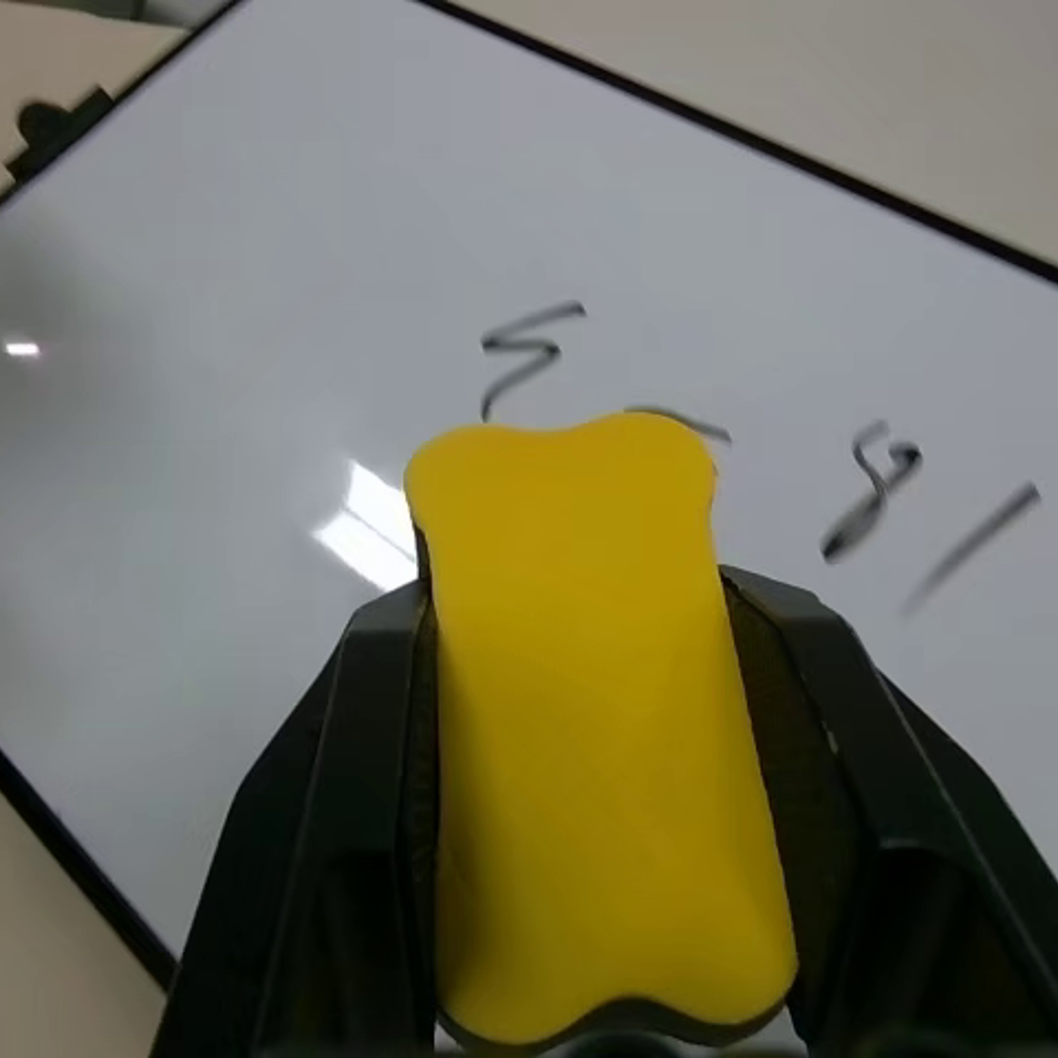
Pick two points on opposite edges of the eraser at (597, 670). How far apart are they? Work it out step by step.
True size ≈ 6.0 cm
Edges: (582, 424), (619, 1000)
Apparent size = √((619 - 582)² + (1000 - 424)²) = 577 px
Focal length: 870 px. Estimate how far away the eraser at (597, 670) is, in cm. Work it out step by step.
Depth = focal length · true size / apparent size = 870 · 6.0 / 577 = 9.0 cm
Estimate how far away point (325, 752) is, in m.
0.07
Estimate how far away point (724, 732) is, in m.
0.08
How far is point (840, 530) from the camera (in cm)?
16.3
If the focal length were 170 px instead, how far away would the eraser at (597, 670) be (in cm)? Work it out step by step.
Depth = focal length · true size / apparent size = 170 · 6.0 / 577 = 1.8 cm
